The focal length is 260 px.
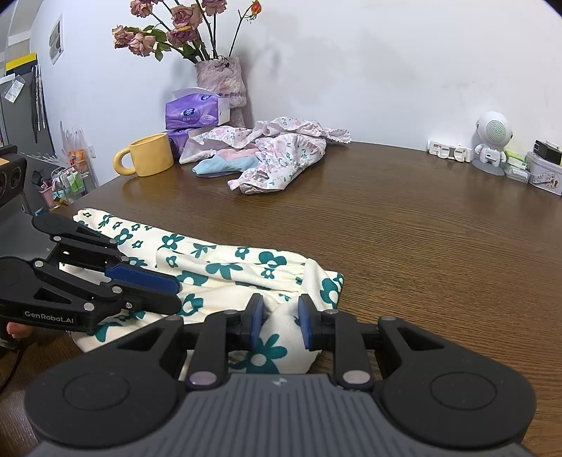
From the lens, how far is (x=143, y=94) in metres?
0.873

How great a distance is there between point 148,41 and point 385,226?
0.683 meters

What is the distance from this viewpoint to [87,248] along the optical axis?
16.6cm

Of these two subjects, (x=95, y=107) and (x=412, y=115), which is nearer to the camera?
(x=412, y=115)

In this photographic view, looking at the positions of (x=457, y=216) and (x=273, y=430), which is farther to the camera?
(x=457, y=216)

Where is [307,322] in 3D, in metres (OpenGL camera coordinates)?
(0.012, -0.037, -0.111)

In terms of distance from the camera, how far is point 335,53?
508mm

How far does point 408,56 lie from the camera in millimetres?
432

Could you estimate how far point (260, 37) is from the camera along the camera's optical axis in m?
0.561

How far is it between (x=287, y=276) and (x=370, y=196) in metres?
0.205

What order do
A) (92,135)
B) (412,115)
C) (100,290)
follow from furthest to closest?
(92,135) > (412,115) > (100,290)

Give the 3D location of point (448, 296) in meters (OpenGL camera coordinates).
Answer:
(0.139, -0.048, -0.181)

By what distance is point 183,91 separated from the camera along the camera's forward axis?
0.531 metres

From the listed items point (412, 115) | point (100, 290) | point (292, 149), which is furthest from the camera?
point (412, 115)

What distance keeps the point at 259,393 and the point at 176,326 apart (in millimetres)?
46

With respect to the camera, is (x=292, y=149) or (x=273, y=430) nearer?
(x=273, y=430)

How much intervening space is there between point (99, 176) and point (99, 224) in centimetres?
157.2

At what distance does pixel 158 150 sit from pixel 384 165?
0.468 meters

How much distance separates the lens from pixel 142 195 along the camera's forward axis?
42.6cm

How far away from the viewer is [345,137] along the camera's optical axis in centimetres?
55.2

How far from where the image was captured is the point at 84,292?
129 mm

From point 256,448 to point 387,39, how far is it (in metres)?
0.672

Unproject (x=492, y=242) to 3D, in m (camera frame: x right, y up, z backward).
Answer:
(0.244, -0.006, -0.229)
